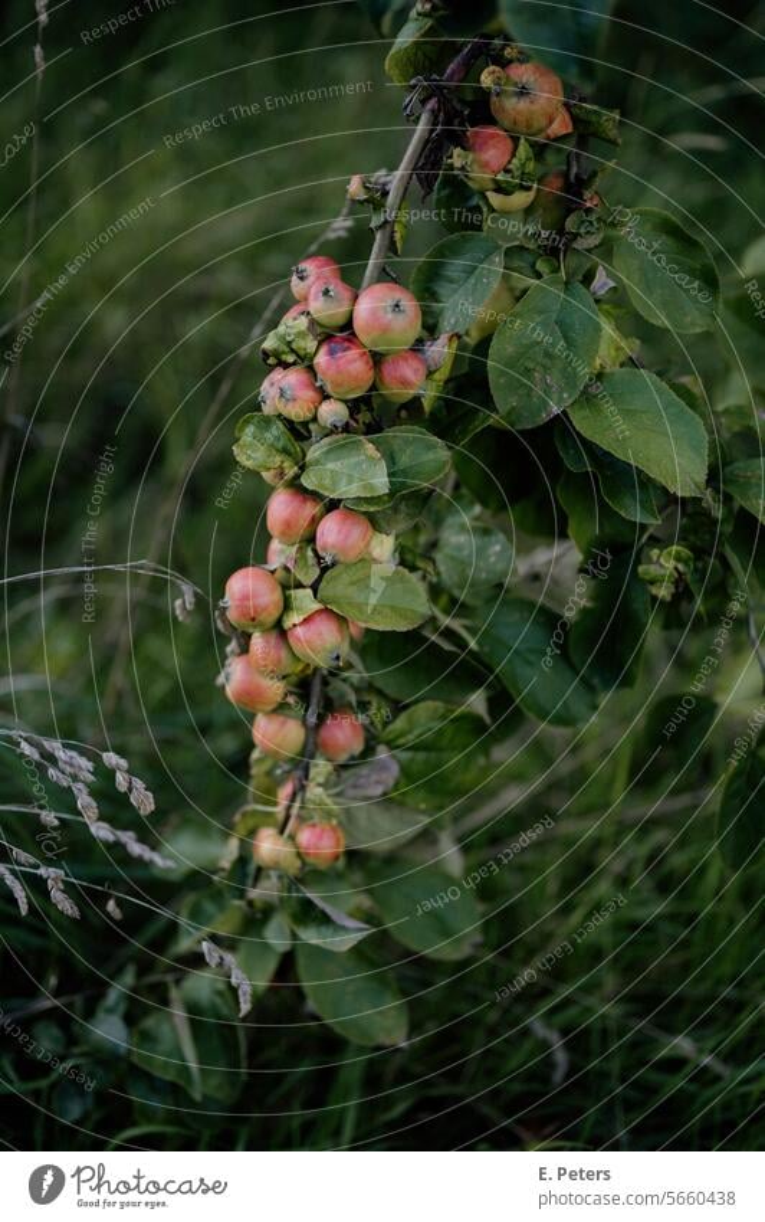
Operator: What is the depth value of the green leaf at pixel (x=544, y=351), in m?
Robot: about 0.935 m
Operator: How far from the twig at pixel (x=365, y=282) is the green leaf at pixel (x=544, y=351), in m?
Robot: about 0.101 m
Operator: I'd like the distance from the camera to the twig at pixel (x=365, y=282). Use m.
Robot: about 0.939 m
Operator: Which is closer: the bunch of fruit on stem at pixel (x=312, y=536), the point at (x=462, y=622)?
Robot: the bunch of fruit on stem at pixel (x=312, y=536)
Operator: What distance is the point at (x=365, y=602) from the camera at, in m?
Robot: about 0.917 m
